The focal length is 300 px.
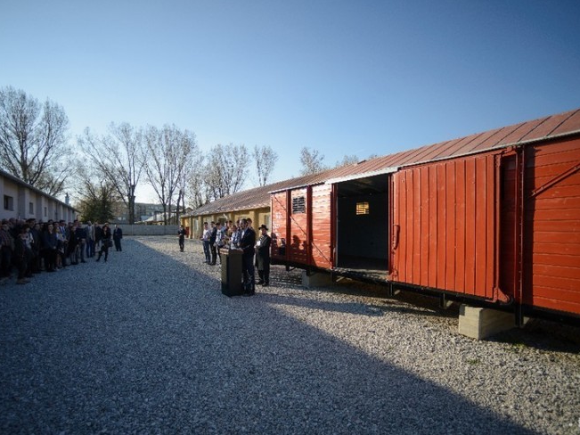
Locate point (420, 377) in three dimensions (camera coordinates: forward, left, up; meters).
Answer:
(3.82, -1.64, -2.03)

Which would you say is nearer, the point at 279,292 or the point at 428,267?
the point at 428,267

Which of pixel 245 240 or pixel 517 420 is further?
pixel 245 240

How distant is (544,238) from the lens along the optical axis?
4.43m

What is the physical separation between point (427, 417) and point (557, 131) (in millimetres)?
4291

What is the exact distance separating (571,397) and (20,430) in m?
5.68

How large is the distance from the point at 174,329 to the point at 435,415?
13.8 ft

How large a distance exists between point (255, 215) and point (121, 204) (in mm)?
63030

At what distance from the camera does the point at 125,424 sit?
269 centimetres

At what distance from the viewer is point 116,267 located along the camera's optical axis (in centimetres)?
1250

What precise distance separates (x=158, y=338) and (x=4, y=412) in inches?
84.2

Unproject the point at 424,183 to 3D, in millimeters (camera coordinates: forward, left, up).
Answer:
(5950, -2633, 672)

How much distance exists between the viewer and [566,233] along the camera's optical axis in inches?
166

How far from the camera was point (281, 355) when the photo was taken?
431cm

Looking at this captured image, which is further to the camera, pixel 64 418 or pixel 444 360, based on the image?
pixel 444 360

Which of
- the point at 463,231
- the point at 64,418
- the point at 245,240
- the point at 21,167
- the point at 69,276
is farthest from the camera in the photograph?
the point at 21,167

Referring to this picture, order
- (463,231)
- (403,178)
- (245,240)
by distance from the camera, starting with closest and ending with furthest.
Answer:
(463,231) → (403,178) → (245,240)

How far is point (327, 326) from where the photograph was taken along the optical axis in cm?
559

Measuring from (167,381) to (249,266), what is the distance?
460cm

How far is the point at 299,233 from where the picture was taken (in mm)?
9415

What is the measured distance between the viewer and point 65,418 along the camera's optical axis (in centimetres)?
274

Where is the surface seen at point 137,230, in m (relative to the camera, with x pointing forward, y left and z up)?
(45.53, 24.15, -2.07)

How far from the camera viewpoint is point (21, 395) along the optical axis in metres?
3.07
